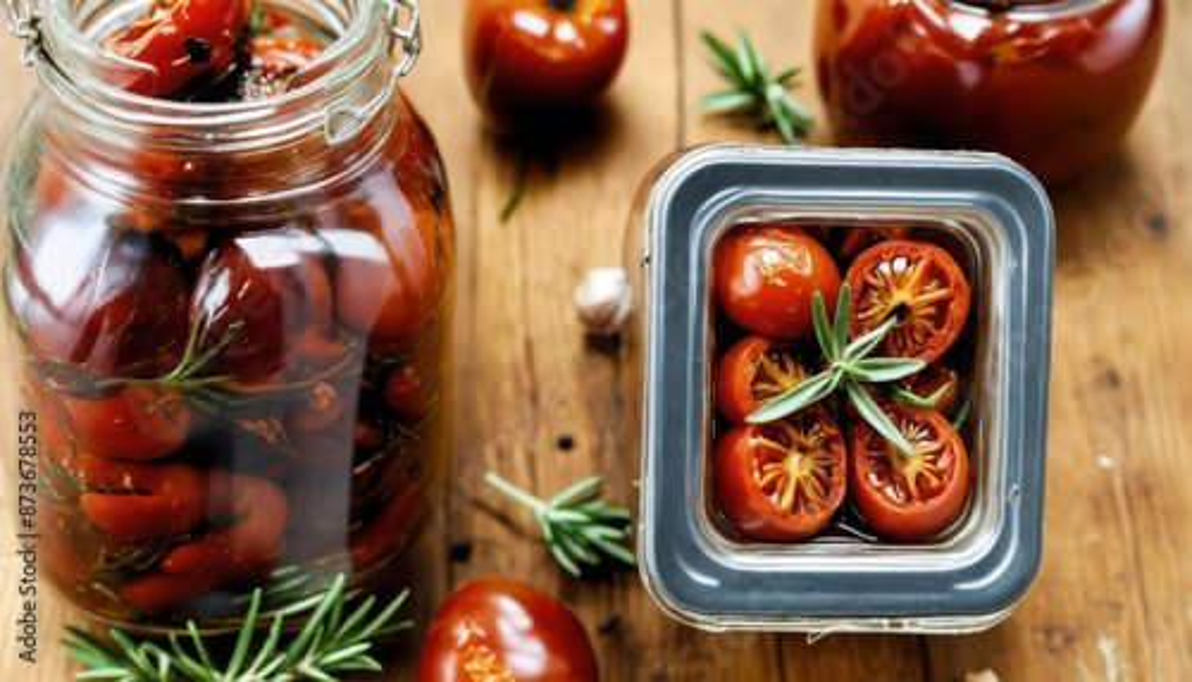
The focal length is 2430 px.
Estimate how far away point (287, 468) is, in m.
0.652
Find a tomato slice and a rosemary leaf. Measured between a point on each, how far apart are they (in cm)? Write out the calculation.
Tomato slice: pixel (783, 475), depth ≈ 63.4 cm
Rosemary leaf: pixel (795, 399), depth ≈ 62.8 cm
Gap in the image plane ≈ 2.0 cm
Depth gap = 63.4 - 62.8 = 0.6 cm
Total distance = sqrt(gap in the image plane^2 + depth gap^2) = sqrt(2.0^2 + 0.6^2) = 2.1 cm
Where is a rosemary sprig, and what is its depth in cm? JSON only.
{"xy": [847, 370], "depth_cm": 62.9}
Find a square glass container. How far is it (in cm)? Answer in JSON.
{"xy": [690, 356], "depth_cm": 63.6}
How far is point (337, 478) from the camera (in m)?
0.664
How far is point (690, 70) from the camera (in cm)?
80.4
